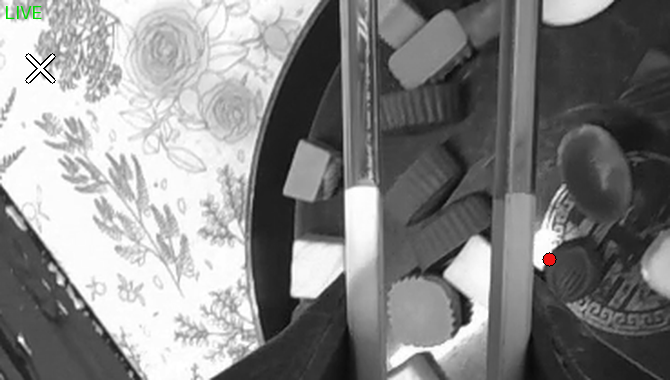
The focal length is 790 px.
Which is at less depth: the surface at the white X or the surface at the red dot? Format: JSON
{"result": "surface at the red dot"}
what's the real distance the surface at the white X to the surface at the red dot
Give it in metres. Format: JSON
{"result_m": 0.253}
